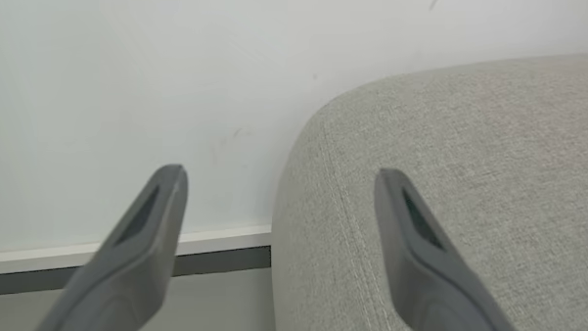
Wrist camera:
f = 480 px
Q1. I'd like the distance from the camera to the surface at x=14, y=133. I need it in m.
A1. That's 0.502 meters.

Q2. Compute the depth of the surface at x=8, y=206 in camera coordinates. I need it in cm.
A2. It's 55.6 centimeters away.

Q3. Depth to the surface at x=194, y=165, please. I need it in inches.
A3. I'd estimate 21.8 inches.

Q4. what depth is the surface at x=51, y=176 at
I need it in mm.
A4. The camera is 539 millimeters from the surface at x=51, y=176.

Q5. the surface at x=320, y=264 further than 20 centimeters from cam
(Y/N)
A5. Y

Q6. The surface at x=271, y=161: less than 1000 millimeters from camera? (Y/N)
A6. Y

